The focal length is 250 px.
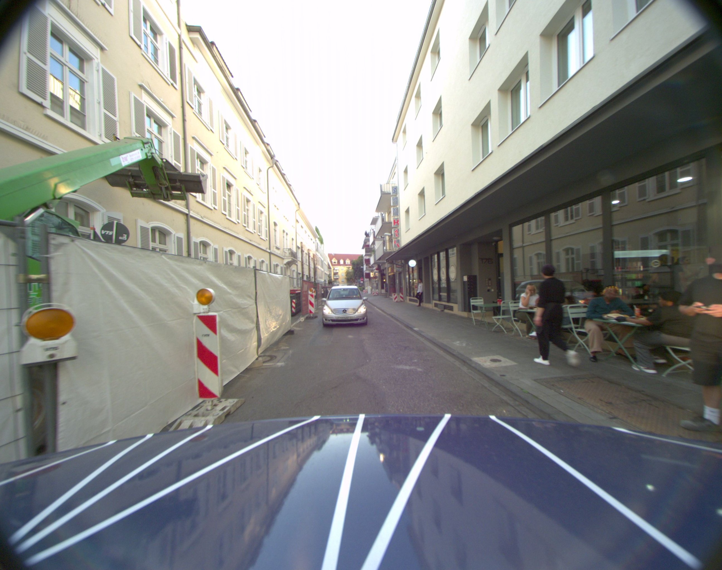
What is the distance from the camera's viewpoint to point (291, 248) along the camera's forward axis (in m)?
31.2

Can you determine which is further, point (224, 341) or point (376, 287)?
point (376, 287)

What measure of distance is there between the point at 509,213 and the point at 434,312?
7187 mm

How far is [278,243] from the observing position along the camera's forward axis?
25.6 metres

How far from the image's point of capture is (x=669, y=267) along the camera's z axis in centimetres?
615

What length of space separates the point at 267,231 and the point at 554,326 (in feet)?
71.1

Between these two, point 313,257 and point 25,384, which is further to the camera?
point 313,257

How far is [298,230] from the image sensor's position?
38.9 metres

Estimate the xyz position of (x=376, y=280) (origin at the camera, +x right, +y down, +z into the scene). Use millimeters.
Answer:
(2449, -1302, 43866)

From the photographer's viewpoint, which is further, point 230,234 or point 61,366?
point 230,234

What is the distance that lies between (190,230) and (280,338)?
7.70 m

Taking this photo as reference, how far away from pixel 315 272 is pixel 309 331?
45252 mm

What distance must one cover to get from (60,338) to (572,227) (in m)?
11.2

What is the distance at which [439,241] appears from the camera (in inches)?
468

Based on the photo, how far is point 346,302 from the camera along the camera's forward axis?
33.0 feet

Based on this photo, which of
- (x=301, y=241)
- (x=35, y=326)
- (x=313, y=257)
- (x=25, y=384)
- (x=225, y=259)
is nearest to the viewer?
(x=25, y=384)

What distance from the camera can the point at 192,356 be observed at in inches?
114

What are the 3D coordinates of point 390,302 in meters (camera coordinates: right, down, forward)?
(2.60, 1.33, 23.58)

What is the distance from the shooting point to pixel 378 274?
131 ft

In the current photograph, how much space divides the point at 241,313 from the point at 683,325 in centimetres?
552

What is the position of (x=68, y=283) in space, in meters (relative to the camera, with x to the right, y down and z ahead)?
(-2.09, -0.03, 1.80)

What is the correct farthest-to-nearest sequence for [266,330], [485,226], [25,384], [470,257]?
[470,257] > [485,226] > [266,330] > [25,384]

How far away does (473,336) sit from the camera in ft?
24.3
